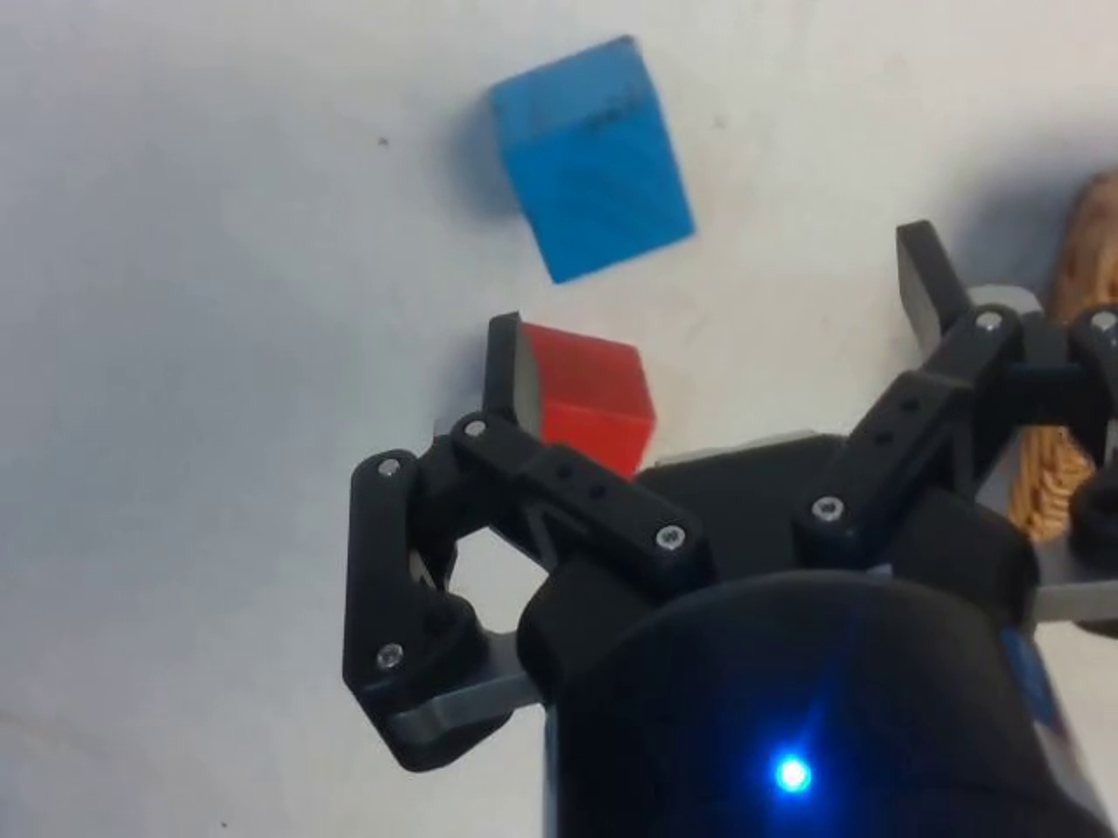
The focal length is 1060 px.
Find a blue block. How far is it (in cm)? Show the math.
Location: (587, 157)
Endpoints: (555, 61), (628, 258)
Span in pixels = sqrt((628 - 555)**2 + (258 - 61)**2) = 210 px
True span ~ 6.8 cm
Depth = focal length * true span / span in pixels = 1060 * 6.8 / 210 = 34.3 cm
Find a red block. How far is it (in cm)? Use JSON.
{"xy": [600, 411], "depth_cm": 37.5}
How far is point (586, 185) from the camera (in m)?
0.32
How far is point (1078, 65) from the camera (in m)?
0.36
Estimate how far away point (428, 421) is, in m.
0.43
